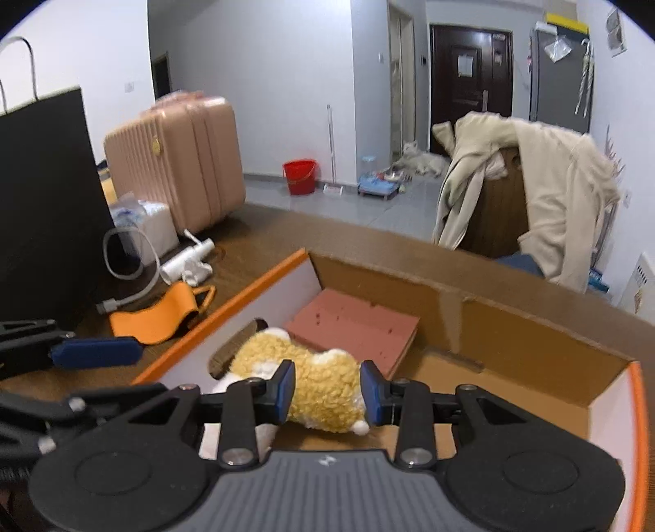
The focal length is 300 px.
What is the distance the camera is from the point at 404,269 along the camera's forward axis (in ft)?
1.270

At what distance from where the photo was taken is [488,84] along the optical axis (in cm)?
296.6

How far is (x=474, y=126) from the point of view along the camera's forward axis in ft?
2.328

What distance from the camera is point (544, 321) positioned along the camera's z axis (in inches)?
7.91

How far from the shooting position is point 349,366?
0.669 ft

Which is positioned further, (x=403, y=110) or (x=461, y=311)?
(x=403, y=110)

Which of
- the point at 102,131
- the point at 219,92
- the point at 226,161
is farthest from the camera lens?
the point at 219,92

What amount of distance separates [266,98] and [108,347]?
3.179 metres

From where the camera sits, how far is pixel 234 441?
0.197ft

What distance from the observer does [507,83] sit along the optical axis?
2.804 meters

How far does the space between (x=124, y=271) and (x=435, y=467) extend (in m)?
0.525

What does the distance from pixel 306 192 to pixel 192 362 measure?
277.3 centimetres

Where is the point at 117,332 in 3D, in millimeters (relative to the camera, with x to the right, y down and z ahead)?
(-246, 43, 289)

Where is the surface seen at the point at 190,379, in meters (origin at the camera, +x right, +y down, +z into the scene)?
(-0.103, 0.062, 0.202)

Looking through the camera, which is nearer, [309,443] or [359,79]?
[309,443]

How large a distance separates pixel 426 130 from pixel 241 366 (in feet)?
15.063

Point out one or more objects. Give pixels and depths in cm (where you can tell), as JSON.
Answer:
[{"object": "pink foam block", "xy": [353, 327], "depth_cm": 26.0}, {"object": "coat-draped chair", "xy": [527, 184], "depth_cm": 67.6}, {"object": "orange strap", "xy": [157, 313], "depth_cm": 32.1}, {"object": "pink suitcase", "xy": [179, 163], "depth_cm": 39.5}, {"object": "black paper bag", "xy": [45, 205]}, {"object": "box", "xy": [527, 344], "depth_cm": 21.3}]

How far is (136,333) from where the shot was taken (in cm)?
29.4
